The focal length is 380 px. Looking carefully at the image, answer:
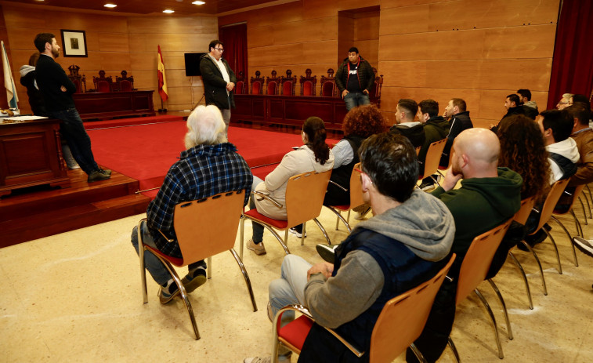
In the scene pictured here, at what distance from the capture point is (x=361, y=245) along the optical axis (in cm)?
106

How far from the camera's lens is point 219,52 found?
16.3 feet

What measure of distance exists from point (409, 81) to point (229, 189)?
6.53 metres

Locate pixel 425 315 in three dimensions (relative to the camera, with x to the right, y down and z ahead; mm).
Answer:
(447, 464, 1331)

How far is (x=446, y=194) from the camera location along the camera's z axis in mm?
1629

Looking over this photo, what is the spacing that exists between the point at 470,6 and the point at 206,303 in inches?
269

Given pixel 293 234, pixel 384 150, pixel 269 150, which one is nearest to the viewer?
pixel 384 150

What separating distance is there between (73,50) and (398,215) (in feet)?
37.4

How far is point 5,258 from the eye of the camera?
2.73 meters

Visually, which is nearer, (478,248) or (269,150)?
(478,248)

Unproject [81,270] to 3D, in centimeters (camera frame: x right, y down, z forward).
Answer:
(-144, 60, 257)

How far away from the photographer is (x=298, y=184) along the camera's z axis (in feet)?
7.74

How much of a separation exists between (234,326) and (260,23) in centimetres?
971

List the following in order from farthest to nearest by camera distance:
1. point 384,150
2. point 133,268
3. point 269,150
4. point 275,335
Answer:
1. point 269,150
2. point 133,268
3. point 275,335
4. point 384,150

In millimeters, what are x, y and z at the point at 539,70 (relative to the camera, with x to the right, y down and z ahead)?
(3922, -1784, 6211)

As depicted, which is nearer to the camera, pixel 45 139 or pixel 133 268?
pixel 133 268

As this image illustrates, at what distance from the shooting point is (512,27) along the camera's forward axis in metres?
6.33

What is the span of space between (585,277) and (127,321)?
2.87 meters

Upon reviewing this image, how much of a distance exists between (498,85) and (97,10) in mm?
9792

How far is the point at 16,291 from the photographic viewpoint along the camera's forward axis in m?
2.31

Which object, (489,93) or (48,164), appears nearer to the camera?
(48,164)

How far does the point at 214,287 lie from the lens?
7.94 feet

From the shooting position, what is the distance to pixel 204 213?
6.20 feet
